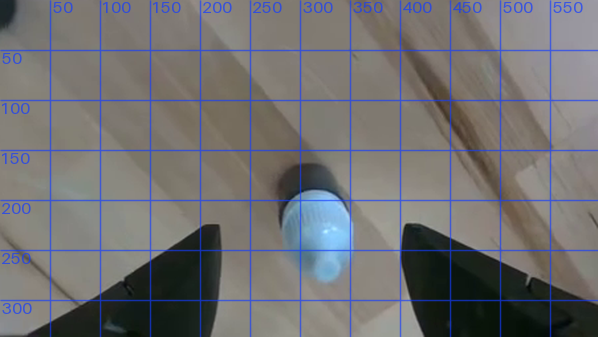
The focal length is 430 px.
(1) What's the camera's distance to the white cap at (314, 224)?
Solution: 3.8 inches
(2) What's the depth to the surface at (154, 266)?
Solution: 3.1 inches
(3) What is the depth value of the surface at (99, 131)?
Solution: 5.0 inches
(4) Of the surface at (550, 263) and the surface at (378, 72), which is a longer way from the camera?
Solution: the surface at (550, 263)
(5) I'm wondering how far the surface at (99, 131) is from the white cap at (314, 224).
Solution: 2.9 inches
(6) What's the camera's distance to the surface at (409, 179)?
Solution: 5.4 inches
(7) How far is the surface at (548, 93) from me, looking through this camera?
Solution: 5.2 inches
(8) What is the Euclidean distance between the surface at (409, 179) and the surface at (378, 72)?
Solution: 1.4 inches
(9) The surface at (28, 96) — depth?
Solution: 4.8 inches
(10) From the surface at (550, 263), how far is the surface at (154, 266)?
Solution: 5.2 inches
